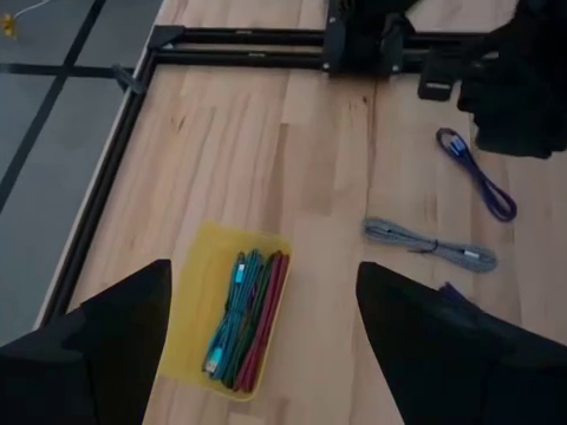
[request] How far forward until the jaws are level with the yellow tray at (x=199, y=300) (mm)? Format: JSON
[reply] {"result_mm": 346}
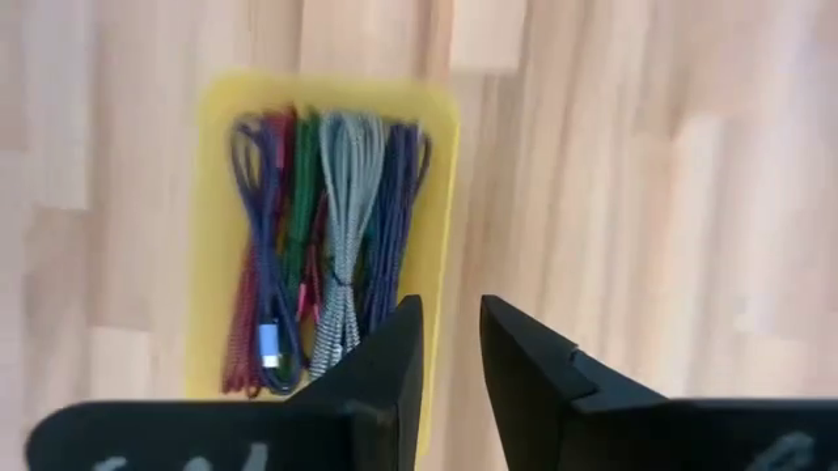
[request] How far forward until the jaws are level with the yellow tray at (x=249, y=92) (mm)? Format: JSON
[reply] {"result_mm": 170}
